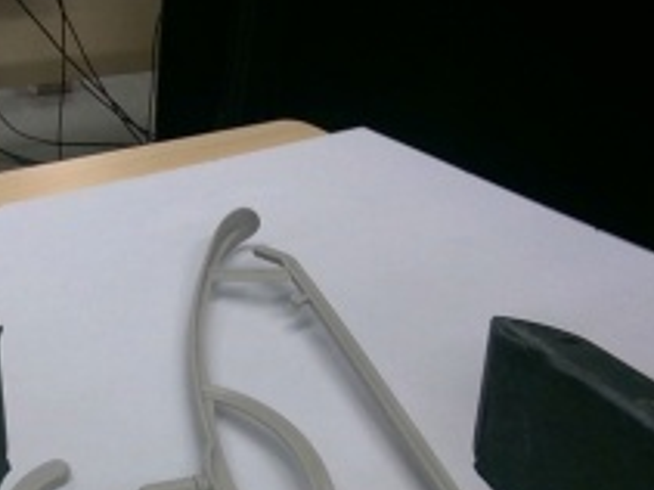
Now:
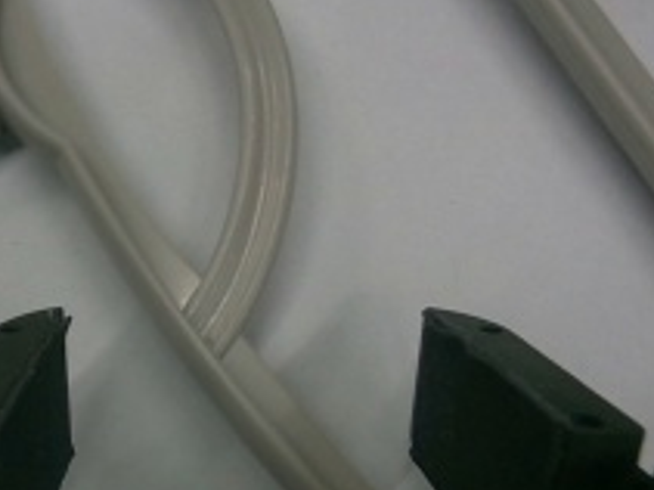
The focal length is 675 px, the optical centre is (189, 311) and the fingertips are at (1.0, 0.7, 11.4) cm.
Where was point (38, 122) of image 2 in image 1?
out of view
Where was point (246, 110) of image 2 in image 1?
out of view
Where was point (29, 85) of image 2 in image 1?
[223, 484]
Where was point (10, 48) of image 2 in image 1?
[216, 468]
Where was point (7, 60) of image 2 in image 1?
[215, 473]
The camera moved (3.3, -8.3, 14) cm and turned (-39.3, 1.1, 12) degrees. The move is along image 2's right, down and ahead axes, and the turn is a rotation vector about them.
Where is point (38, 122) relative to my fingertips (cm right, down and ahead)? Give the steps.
In image 1: out of view, so can't triangulate
Estimated depth ≈ 12.0 cm
Right of the camera = (x − centre x) × depth / focal length = (38 − 189) × 12.0 / 675 = -2.7 cm
Down from the camera = (y − centre y) × depth / focal length = (122 − 311) × 12.0 / 675 = -3.4 cm
From the fingertips = (right, down, depth) − fingertips = (-2.7, -3.4, 12.0) − (1.0, 0.7, 11.4) = (-3.7, -4.1, 0.6) cm
Would the fingertips close on that exact spot? no
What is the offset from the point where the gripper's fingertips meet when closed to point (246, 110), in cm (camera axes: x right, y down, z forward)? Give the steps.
In image 1: out of view, so can't triangulate
Estimated depth ≈ 12.1 cm
Right of the camera = (x − centre x) × depth / focal length = (246 − 189) × 12.1 / 675 = 1.0 cm
Down from the camera = (y − centre y) × depth / focal length = (110 − 311) × 12.1 / 675 = -3.6 cm
From the fingertips = (right, down, depth) − fingertips = (1.0, -3.6, 12.1) − (1.0, 0.7, 11.4) = (0.0, -4.3, 0.7) cm
Would the fingertips close on that exact spot? no
